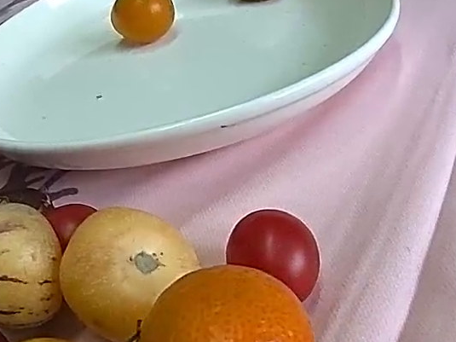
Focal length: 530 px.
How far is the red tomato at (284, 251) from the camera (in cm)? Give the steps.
Real size ≈ 2.8 cm
Opposite edges: (235, 226), (319, 269)
Size in pixels = √((319 - 235)² + (269 - 226)²) = 94 px
Depth = focal length × real size / size in pixels = 530 × 2.8 / 94 = 15.8 cm
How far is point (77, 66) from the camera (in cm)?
30.8
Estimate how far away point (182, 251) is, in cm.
16.0
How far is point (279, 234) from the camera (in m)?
0.156
